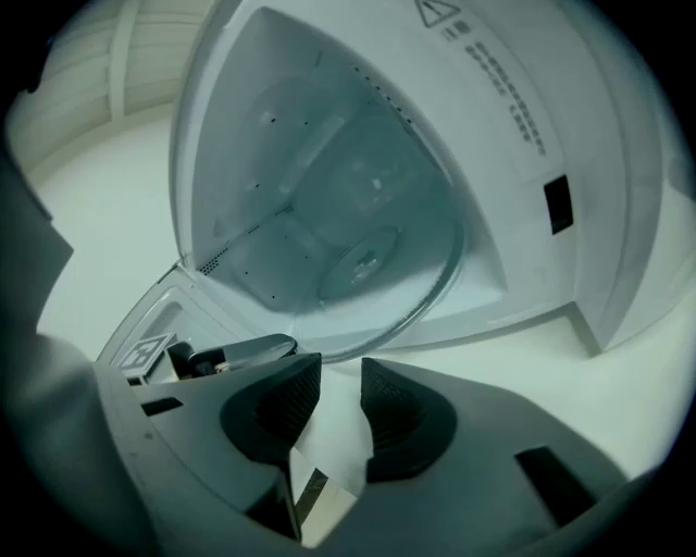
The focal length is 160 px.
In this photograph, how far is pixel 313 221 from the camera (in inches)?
15.16

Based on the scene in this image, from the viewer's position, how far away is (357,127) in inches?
8.52

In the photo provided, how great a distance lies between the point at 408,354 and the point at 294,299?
0.751ft

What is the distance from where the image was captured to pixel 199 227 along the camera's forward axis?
138mm

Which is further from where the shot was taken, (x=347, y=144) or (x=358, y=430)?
(x=347, y=144)

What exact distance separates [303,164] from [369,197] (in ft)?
0.448

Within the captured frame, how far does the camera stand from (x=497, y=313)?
7.2cm

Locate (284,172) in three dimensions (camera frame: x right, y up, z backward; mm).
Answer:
(-108, 178, -244)

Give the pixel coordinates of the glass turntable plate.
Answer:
[370,256]

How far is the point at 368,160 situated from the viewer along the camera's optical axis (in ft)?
0.836

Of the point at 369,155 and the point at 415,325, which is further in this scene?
the point at 369,155

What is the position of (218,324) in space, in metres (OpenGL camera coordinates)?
(-0.192, -0.071, -0.203)

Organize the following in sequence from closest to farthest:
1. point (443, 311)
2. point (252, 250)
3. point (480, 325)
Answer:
point (480, 325)
point (443, 311)
point (252, 250)

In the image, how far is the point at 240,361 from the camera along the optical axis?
0.122 m

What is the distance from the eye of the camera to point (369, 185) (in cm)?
28.6

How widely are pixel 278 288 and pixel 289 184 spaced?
205 mm

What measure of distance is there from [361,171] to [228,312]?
328 mm

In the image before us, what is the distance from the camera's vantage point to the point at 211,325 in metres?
0.196
